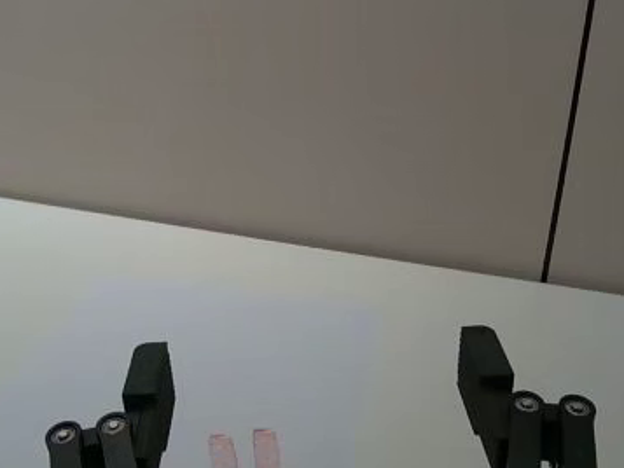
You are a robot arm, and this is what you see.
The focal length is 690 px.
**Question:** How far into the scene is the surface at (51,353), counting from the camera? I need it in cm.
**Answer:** roughly 45.5 cm

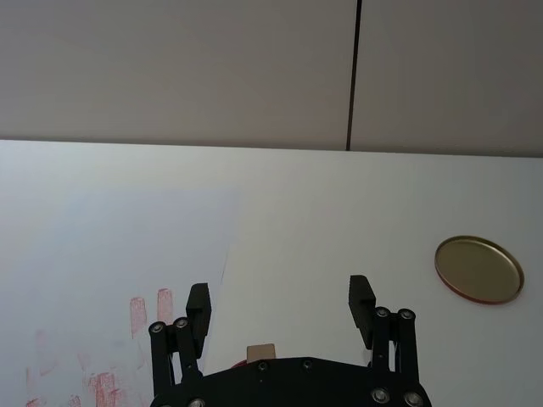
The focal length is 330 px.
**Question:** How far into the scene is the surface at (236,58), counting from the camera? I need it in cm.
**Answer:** roughly 39.1 cm

